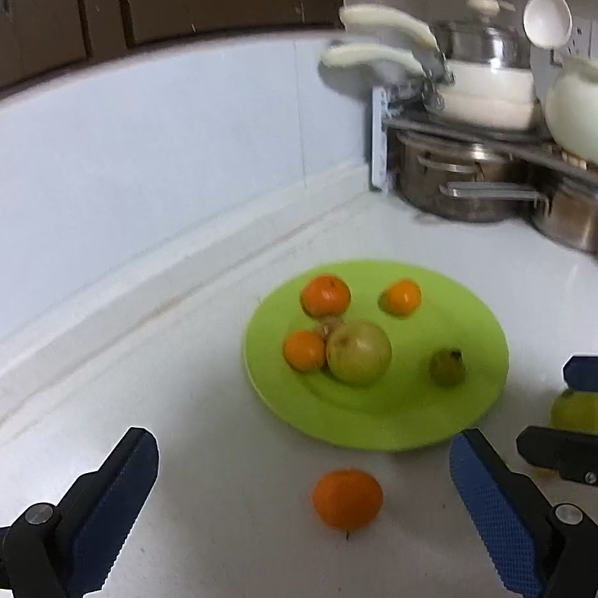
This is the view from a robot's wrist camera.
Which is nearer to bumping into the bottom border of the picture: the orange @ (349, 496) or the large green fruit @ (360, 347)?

the orange

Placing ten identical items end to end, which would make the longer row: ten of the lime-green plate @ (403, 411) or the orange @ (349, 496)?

the lime-green plate

